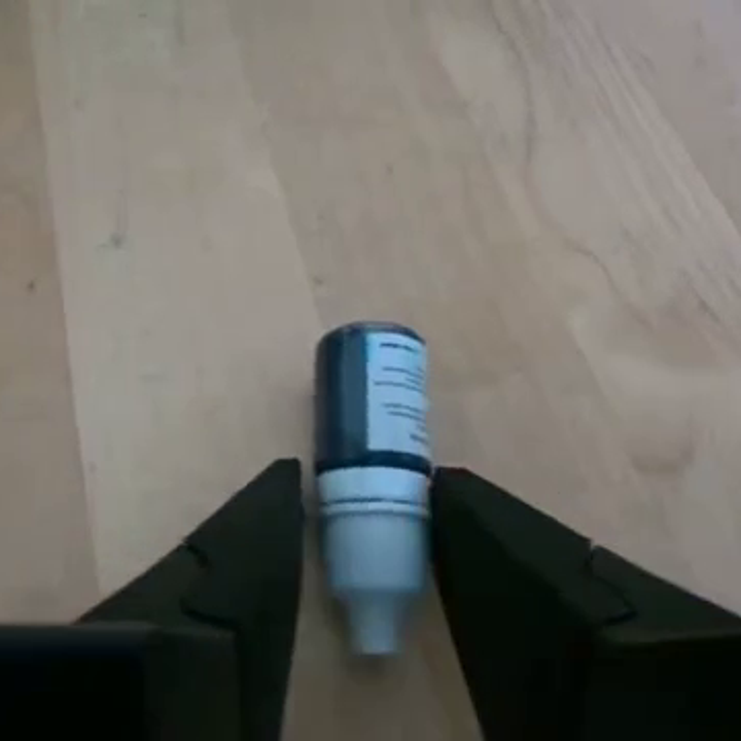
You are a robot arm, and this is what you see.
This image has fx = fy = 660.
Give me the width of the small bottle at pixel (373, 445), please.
The breadth of the small bottle at pixel (373, 445) is about 0.017 meters.
